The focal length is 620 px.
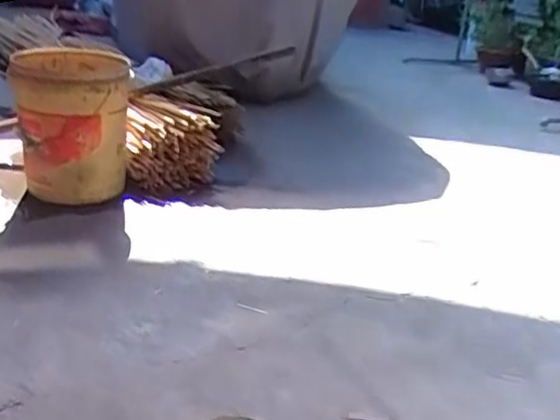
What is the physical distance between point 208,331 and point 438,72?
2.048 metres

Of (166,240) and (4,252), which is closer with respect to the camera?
(4,252)

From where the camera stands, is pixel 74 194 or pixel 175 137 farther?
pixel 175 137

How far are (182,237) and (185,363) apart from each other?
543 millimetres

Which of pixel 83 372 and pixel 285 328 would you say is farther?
pixel 285 328

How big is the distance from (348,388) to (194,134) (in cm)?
84.6

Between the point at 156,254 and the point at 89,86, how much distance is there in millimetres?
453

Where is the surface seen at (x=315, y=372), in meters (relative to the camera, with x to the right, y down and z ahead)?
(0.062, 0.285, 1.091)

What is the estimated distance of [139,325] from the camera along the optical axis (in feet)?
3.774

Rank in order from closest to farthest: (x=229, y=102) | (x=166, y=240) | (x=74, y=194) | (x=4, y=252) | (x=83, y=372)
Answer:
(x=83, y=372) < (x=4, y=252) < (x=74, y=194) < (x=166, y=240) < (x=229, y=102)

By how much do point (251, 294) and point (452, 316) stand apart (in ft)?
1.412

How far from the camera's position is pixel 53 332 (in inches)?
43.03

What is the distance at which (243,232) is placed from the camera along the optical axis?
1.558m

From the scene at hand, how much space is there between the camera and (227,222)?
5.134ft

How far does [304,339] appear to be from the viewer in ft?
3.798

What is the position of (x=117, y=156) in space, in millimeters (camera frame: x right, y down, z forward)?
(-400, -131, 1540)

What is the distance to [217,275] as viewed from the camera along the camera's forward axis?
1335 millimetres

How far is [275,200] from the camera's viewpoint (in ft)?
5.459

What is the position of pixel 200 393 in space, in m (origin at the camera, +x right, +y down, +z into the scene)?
(-0.129, 0.298, 1.014)

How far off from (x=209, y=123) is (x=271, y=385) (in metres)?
0.814

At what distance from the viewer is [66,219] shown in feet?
4.605

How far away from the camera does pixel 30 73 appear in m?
1.390

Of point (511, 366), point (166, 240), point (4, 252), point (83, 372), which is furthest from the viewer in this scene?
point (166, 240)
